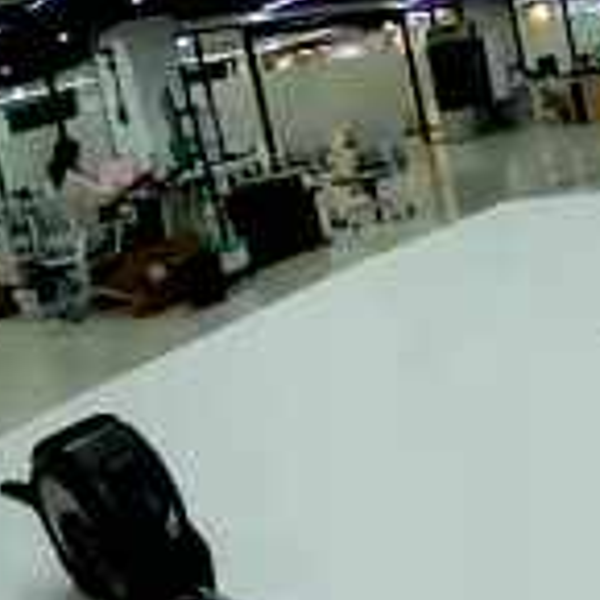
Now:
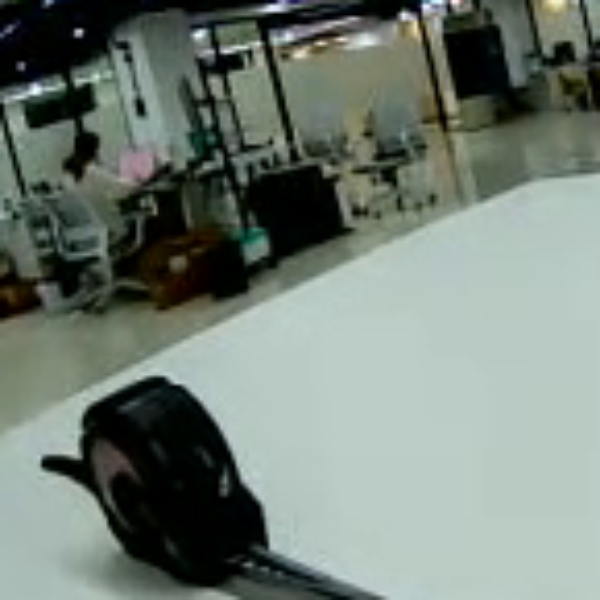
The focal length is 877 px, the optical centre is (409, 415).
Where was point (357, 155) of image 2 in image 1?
[338, 166]
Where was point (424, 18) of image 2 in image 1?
[408, 29]
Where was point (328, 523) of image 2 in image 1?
[280, 558]
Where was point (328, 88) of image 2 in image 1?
[311, 99]
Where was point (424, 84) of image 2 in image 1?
[406, 96]
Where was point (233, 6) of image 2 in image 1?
[218, 14]
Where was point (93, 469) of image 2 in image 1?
[43, 504]
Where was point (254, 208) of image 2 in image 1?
[233, 218]
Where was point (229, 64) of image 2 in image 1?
[212, 72]
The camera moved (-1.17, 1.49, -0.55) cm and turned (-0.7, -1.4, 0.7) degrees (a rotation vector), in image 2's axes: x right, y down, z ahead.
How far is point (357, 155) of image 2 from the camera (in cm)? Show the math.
Match in image 1: (338, 166)
Lens distortion: too large to triangulate
Depth by eye: about 540.7 cm
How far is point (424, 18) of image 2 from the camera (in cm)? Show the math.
Match in image 1: (408, 29)
Lens distortion: too large to triangulate
Depth by eye: about 543.4 cm
